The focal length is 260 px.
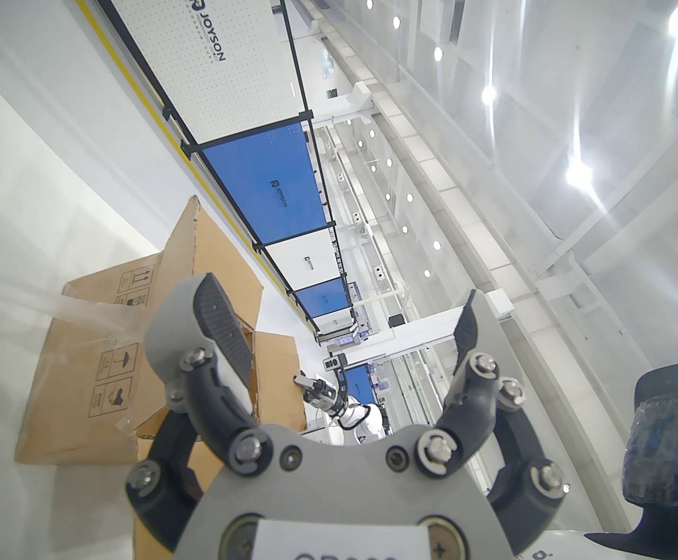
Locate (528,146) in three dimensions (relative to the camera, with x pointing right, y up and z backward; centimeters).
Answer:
(280.7, 202.8, -368.5)

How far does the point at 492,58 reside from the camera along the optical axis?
352.5 cm

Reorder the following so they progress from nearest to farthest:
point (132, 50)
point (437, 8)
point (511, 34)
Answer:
point (132, 50)
point (511, 34)
point (437, 8)

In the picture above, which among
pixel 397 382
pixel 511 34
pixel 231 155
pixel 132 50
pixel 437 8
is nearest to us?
pixel 132 50

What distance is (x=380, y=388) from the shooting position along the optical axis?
639.5cm

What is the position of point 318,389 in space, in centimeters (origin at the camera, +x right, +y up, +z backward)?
(-6.1, -27.1, -62.2)

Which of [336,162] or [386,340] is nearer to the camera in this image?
[386,340]

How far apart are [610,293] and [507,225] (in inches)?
77.05

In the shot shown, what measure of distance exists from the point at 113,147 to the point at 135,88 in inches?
28.05

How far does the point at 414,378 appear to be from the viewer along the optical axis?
6298mm

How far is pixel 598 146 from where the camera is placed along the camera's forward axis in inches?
108.89

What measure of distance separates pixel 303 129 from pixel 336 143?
5.671m

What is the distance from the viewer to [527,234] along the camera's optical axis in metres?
4.244

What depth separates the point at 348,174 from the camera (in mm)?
7074

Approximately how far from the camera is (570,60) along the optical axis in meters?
2.600

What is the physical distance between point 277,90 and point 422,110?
16.073 ft

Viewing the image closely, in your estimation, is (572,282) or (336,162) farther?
(336,162)

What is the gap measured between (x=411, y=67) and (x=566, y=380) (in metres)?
6.814

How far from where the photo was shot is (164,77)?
1.726 meters

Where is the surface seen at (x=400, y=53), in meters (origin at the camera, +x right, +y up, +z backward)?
(1.292, 5.209, -5.552)

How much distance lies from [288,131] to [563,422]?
582.5 centimetres

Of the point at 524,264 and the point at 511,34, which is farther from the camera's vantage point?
the point at 524,264

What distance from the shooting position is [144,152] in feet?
5.216
